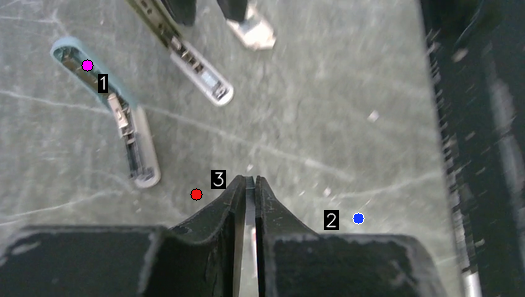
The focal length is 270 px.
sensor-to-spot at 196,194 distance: 32.2cm.
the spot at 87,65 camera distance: 26.4cm.
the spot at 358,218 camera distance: 30.0cm.
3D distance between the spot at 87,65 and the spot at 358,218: 32.9cm.
